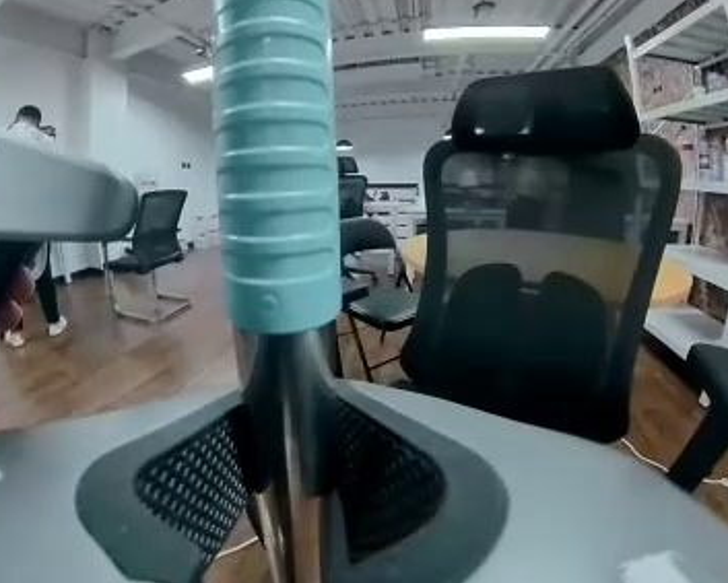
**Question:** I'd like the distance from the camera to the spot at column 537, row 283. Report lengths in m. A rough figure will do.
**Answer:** Looks like 0.54 metres.

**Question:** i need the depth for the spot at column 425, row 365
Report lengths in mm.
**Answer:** I'd say 672 millimetres.

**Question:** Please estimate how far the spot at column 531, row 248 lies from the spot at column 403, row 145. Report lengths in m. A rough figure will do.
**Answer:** Roughly 5.05 metres in a straight line.

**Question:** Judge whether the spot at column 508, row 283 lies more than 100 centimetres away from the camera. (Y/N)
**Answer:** N.

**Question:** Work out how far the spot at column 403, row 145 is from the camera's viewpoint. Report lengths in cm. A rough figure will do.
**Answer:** The depth is 497 centimetres.

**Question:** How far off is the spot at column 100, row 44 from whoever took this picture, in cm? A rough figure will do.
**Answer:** 191 centimetres or so.

